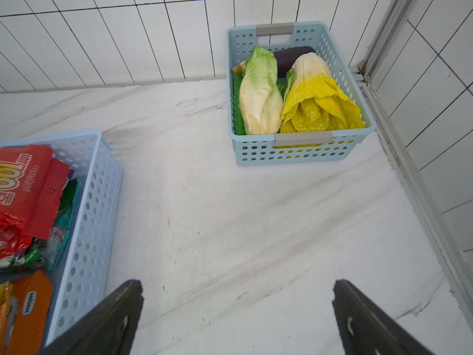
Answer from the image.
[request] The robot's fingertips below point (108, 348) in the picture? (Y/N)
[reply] N
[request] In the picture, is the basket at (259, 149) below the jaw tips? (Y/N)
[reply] N
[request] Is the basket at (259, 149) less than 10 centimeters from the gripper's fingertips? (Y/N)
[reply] N
